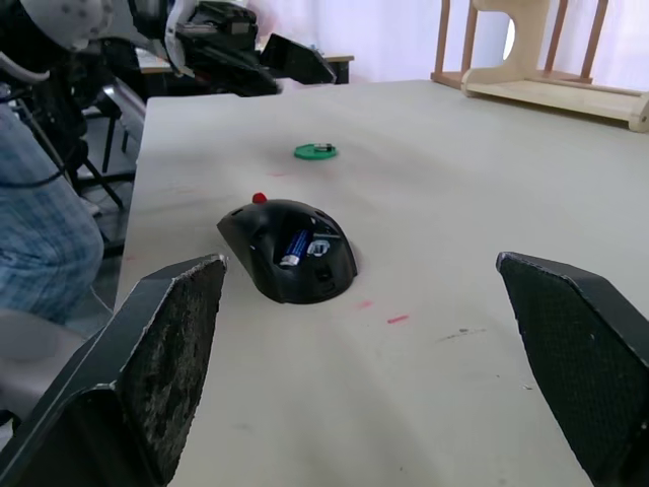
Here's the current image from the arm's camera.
- range delta the receiver at (x=325, y=150) minus pixel (x=616, y=309): 363 mm
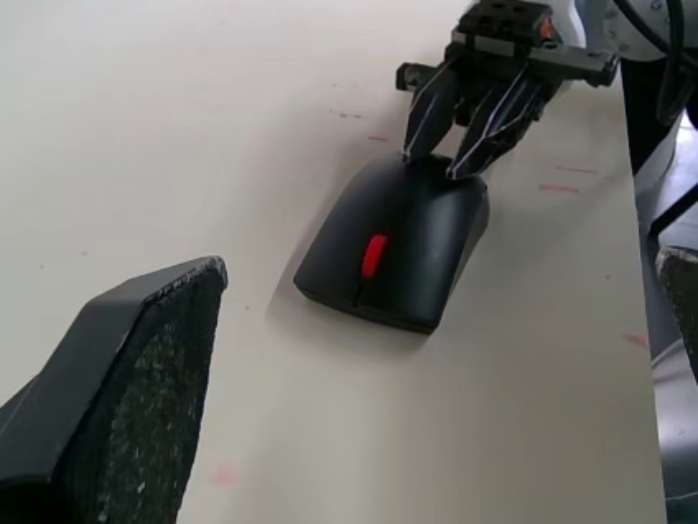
- range delta pixel (x=603, y=38) minus the glossy black mouse cover at (x=400, y=243): 101 mm
